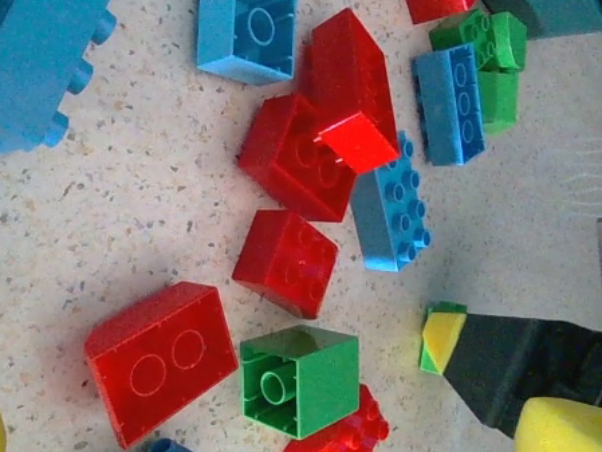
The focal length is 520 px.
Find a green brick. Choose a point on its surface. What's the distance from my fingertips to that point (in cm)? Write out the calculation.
Where the fingertips would meet: at (257, 423), depth ≈ 9.3 cm
Green brick: at (299, 369), depth ≈ 19.2 cm
Ahead = object depth - fingertip depth = 19.2 - 9.3 = 9.9 cm
Right of the fingertips ≈ 1.7 cm
Down from the fingertips ≈ 1.7 cm
Straight-line distance = sqrt(ahead^2 + right^2 + down^2) = sqrt(9.9^2 + 1.7^2 + 1.7^2) = 10.2 cm
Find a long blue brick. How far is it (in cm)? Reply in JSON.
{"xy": [19, 63], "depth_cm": 12.0}
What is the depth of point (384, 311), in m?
0.29
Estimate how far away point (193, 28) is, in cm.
19.1
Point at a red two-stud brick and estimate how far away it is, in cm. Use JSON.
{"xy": [287, 258], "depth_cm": 20.3}
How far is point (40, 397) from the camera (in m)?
0.16
